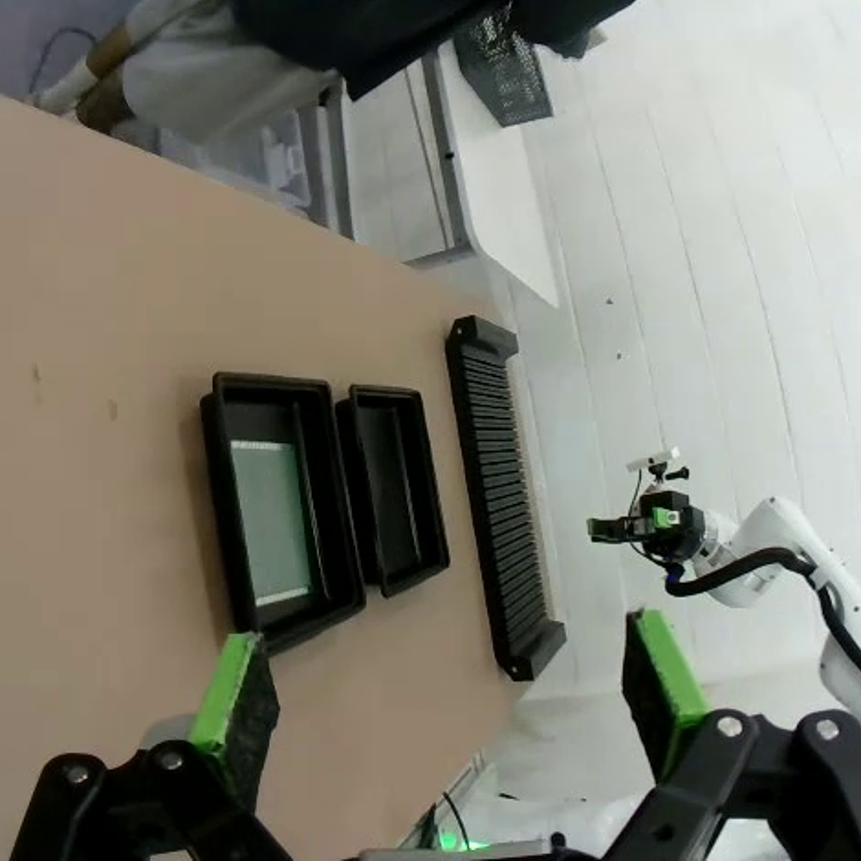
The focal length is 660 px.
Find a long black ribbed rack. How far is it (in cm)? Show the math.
Position in the image: (479, 348)
Edge pixels: (476, 317), (535, 675)
Size in pixels = √((535 − 476)² + (675 − 317)²) = 363 px
Real size ≈ 45.9 cm
Depth = focal length × real size / size in pixels = 660 × 45.9 / 363 = 83.5 cm
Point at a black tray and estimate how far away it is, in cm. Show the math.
Position in the image: (272, 435)
Edge pixels: (260, 377), (304, 639)
Size in pixels = √((304 − 260)² + (639 − 377)²) = 266 px
Real size ≈ 18.8 cm
Depth = focal length × real size / size in pixels = 660 × 18.8 / 266 = 46.6 cm
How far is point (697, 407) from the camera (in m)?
1.856
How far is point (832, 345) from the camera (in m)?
1.701
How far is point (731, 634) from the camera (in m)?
1.791
